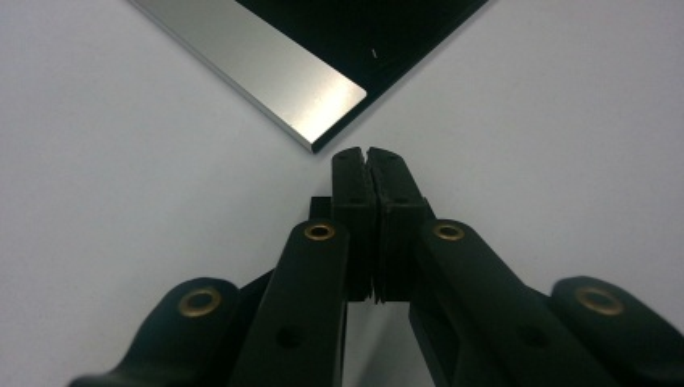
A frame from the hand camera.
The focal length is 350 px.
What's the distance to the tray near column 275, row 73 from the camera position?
13.8 cm
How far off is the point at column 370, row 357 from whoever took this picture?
9.4 cm
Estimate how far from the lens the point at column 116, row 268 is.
10.9 cm
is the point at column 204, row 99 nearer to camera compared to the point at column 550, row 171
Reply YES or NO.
NO
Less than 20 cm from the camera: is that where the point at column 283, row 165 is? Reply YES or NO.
YES
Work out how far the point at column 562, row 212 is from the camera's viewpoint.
10.9 cm
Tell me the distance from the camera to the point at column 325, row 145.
12.5 cm
